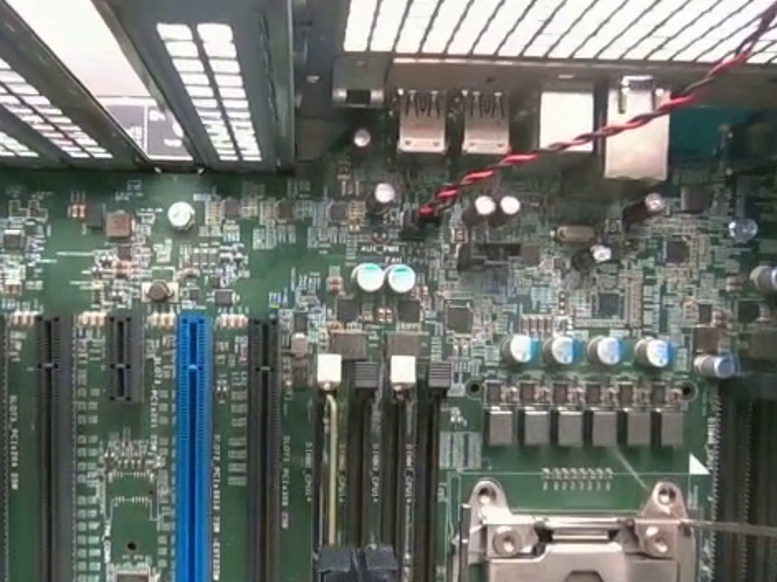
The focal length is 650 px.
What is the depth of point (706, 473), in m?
0.201
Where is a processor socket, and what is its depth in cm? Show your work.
Location: (574, 576)
Edges: (476, 569), (695, 577)
Apparent size = sqrt((695 - 476)^2 + (577 - 569)^2) = 219 px
Actual size: about 6.9 cm
Depth = focal length * actual size / apparent size = 650 * 6.9 / 219 = 20.5 cm
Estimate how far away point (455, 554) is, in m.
0.197
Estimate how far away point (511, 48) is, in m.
0.153
